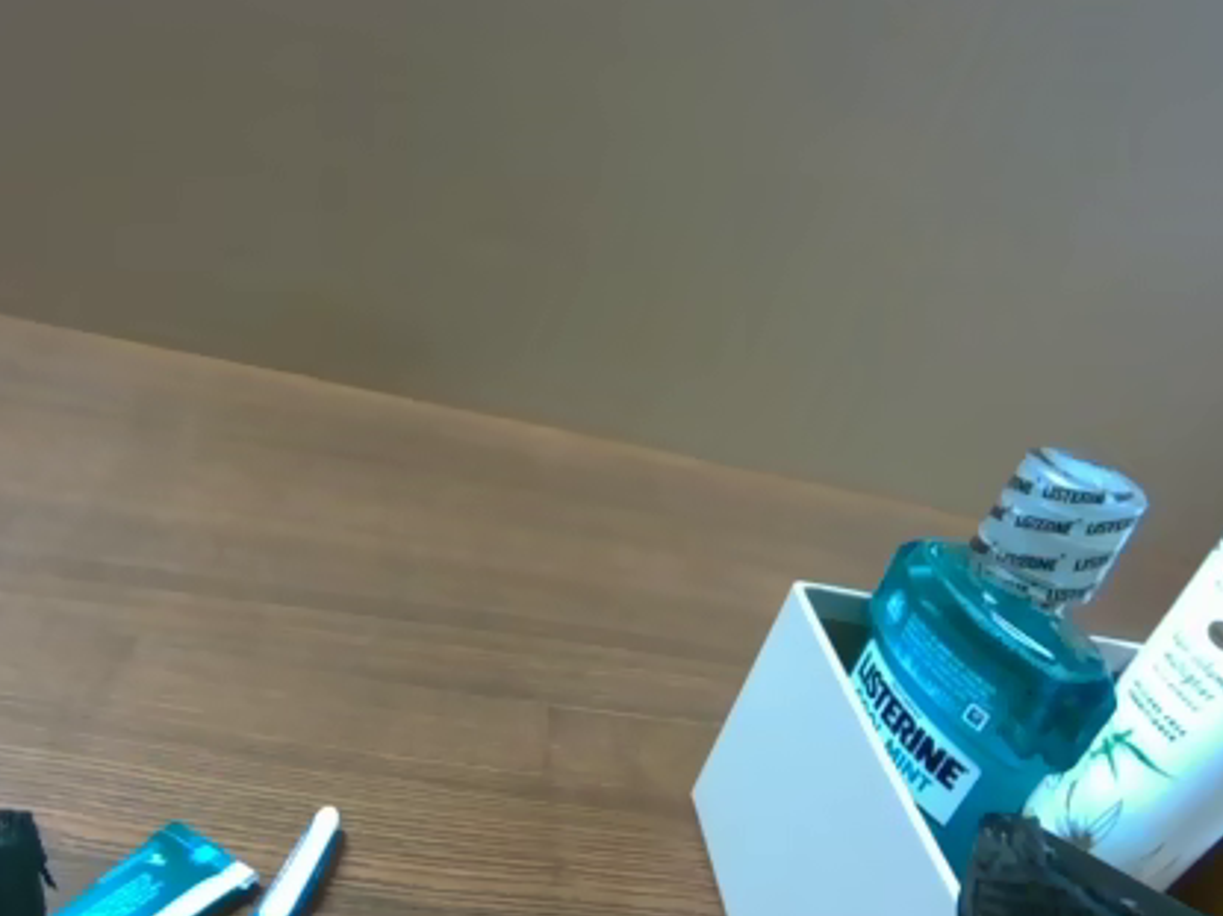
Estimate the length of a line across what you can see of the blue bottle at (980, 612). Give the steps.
Actual size ≈ 7.0 cm
Edges: (910, 543), (1098, 730)
Apparent size = sqrt((1098 - 910)^2 + (730 - 543)^2) = 265 px
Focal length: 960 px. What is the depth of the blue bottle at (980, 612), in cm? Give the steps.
Distance = focal length * actual size / apparent size = 960 * 7.0 / 265 = 25.4 cm
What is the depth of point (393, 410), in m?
0.592
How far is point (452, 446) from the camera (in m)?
0.567
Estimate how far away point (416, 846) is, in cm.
31.1
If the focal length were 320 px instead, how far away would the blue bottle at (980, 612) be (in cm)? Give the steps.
Distance = focal length * actual size / apparent size = 320 * 7.0 / 265 = 8.5 cm
